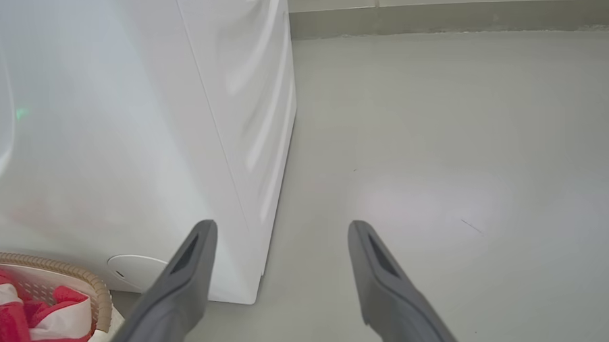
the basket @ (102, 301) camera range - 29.3 cm
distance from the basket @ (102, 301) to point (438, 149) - 59.6 cm
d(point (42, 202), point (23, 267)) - 12.5 cm
